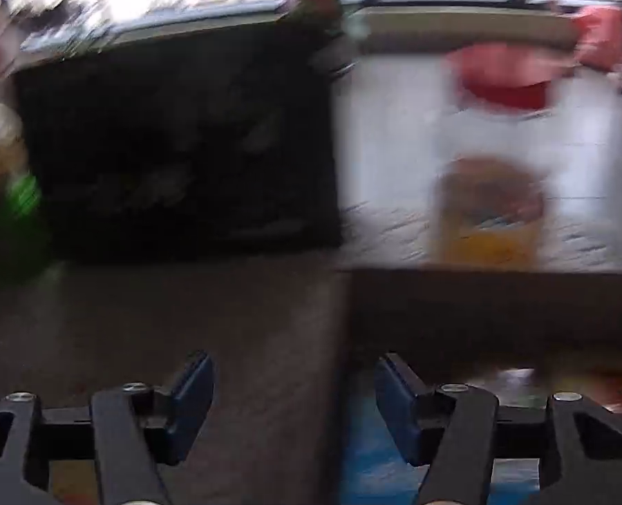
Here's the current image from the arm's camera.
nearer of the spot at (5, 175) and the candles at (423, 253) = Not in this picture.
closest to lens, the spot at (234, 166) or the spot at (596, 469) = spot at (596, 469)
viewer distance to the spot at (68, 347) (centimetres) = 31.3
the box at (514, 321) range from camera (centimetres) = 25.2
